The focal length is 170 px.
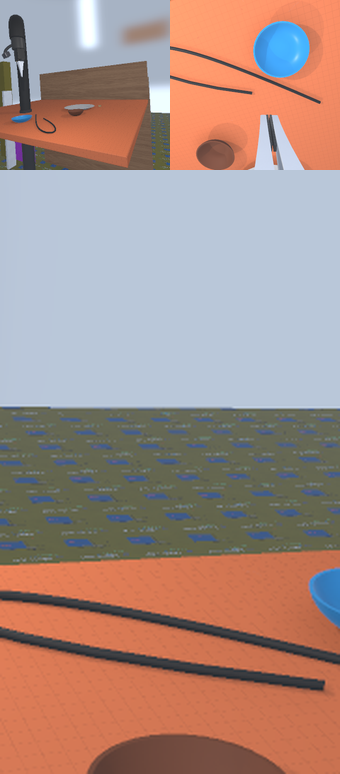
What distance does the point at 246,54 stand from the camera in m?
0.357

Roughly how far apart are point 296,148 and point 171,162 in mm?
365

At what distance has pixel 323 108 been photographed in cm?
39.9

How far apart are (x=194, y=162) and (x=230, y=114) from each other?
20.3cm

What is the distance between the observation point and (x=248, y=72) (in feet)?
1.197

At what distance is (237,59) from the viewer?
0.362 metres

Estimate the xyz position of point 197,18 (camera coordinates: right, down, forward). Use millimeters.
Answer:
(-113, -131, 334)

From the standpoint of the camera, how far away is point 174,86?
39.2 cm

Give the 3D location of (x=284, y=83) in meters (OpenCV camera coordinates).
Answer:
(0.066, -0.003, 0.378)

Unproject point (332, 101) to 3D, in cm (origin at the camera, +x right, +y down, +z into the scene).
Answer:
(18.3, 3.9, 39.0)

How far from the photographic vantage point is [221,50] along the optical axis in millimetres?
356

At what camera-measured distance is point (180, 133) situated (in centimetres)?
44.5

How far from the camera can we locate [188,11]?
33.0 cm

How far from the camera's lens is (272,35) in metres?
0.335
